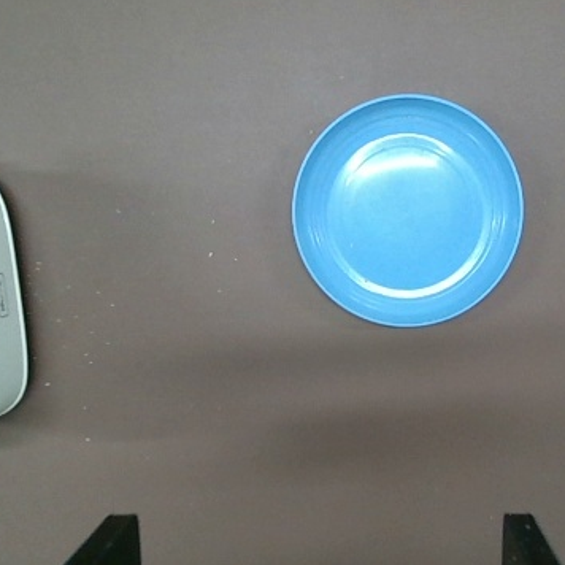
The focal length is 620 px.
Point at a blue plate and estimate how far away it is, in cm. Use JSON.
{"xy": [408, 192], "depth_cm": 54.2}
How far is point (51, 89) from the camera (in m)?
0.535
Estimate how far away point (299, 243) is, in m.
0.531
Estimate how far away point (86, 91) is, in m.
0.536
